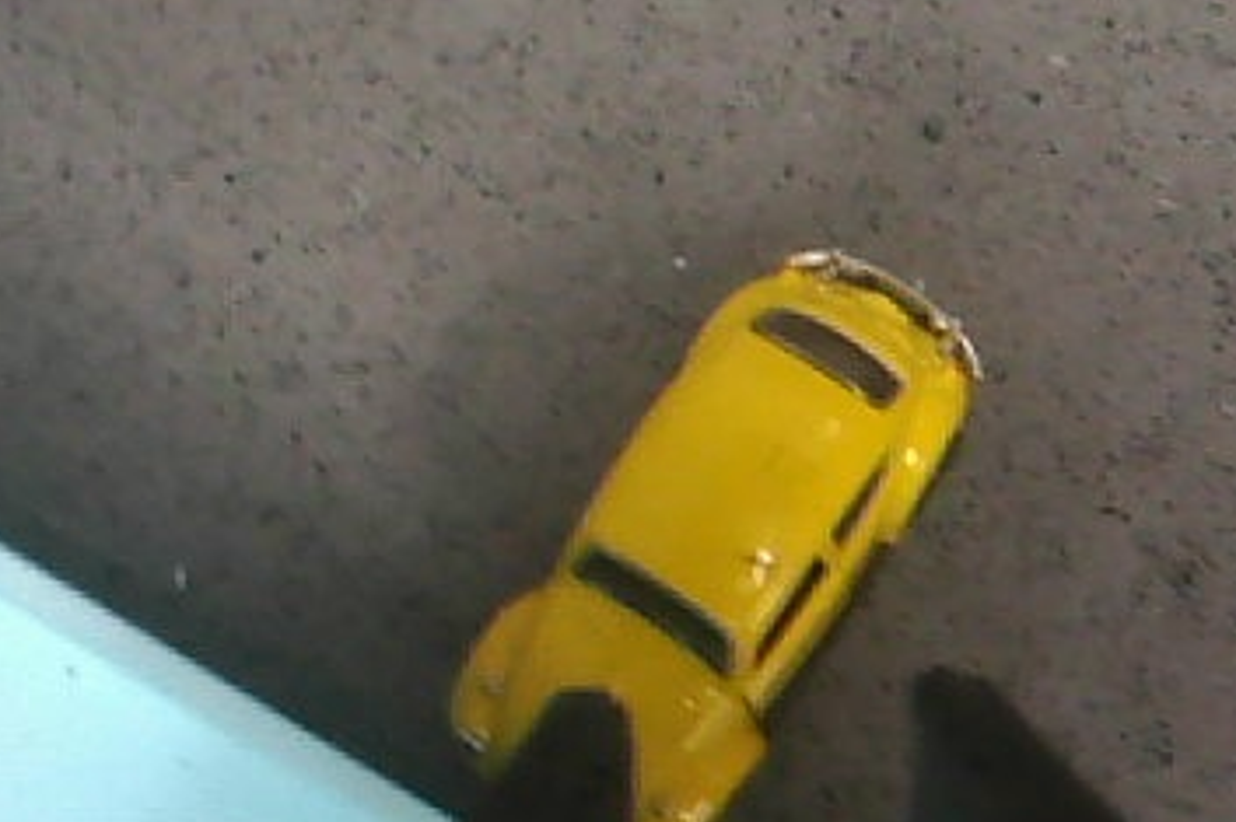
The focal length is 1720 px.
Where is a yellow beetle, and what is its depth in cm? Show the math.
Location: (800, 435)
Opposite edges: (614, 469), (828, 621)
Size in the image = sqrt((828 - 614)**2 + (621 - 469)**2) = 262 px
Real size ~ 4.1 cm
Depth = focal length * real size / size in the image = 1720 * 4.1 / 262 = 26.9 cm
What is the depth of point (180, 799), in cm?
28.1
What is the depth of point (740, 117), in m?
0.32
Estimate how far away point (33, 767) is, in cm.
28.2
